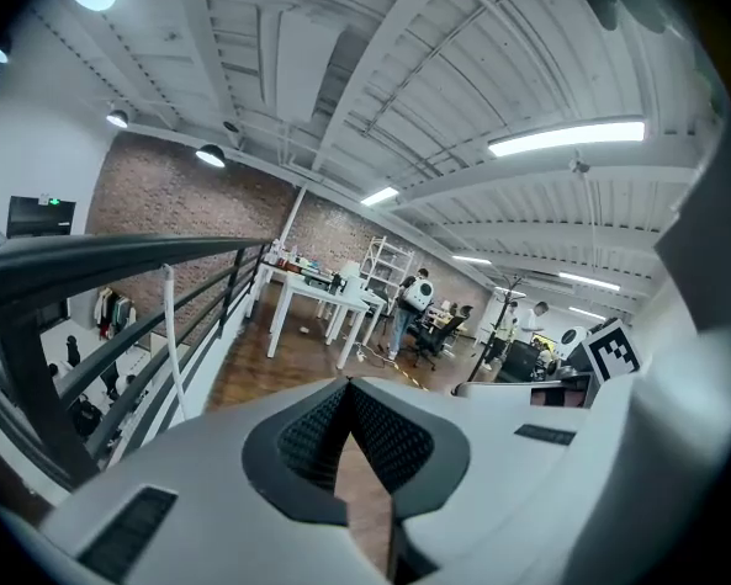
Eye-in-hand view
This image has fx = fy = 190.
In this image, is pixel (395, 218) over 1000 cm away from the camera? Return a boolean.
false
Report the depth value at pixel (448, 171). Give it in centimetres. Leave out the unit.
248.3
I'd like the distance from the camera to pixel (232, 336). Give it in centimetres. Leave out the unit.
151.5
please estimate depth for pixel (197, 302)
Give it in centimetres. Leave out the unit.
328.3
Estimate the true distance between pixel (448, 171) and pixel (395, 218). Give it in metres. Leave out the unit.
2.071
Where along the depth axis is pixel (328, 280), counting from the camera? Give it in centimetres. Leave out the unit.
176.3
